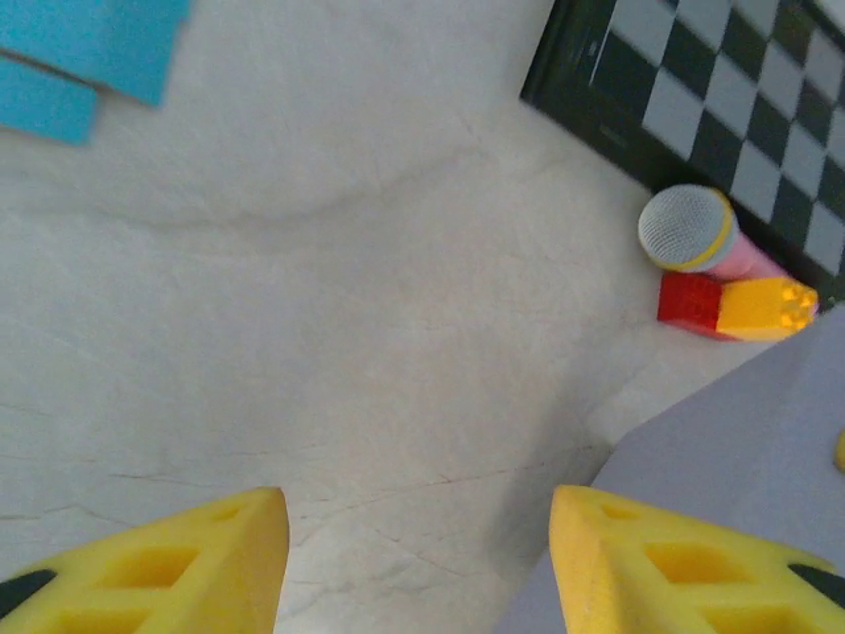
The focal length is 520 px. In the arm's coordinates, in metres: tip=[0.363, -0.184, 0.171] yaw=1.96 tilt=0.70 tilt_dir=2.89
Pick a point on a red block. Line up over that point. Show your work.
Red block: pixel (691, 296)
Where the gripper would land: (259, 426)
Offset right in the picture ≈ 0.259 m
Offset up in the picture ≈ 0.069 m
Picture right, in the arm's axes = (cos(yaw), sin(yaw)) = (cos(1.96), sin(1.96)) = (-0.379, 0.925)
Picture up, in the arm's axes = (-sin(yaw), cos(yaw)) = (-0.925, -0.379)
Move = offset right × picture right + offset up × picture up = 0.259 × (-0.379, 0.925) + 0.069 × (-0.925, -0.379) = (-0.162, 0.213) m
Goal = tip + move = (0.363, -0.184) + (-0.162, 0.213) = (0.201, 0.029) m
Distance to move = √((-0.162)² + 0.213²) = 0.268 m
Lined up to begin with (within 0.02 m)? 0.268 ≥ 0.02, so no
